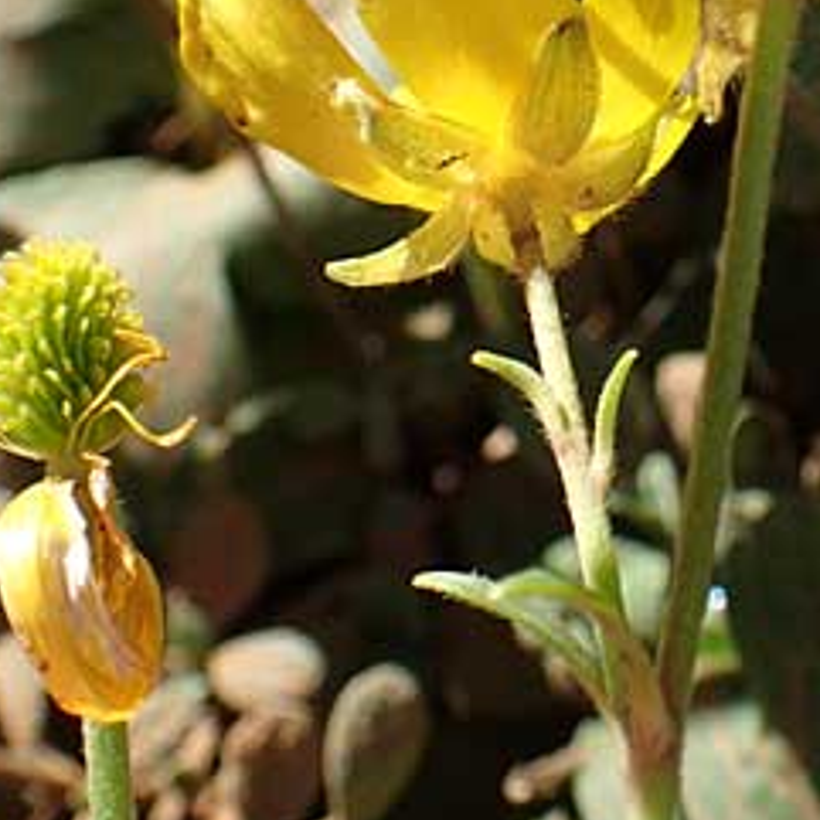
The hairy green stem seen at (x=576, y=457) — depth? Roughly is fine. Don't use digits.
twelve centimetres

